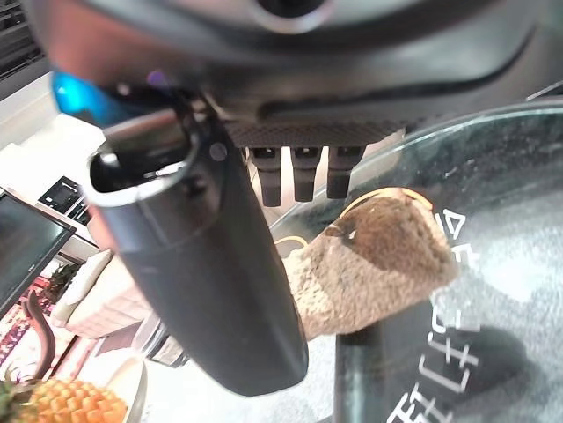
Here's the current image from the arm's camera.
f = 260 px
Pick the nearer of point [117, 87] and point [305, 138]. point [117, 87]
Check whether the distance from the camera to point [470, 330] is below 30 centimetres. yes
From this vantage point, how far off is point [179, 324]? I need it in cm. 6.6
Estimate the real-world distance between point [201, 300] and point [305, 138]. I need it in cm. 5.2
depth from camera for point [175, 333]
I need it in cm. 7.0
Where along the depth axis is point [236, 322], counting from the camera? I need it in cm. 6.7
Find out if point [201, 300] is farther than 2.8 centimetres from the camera yes
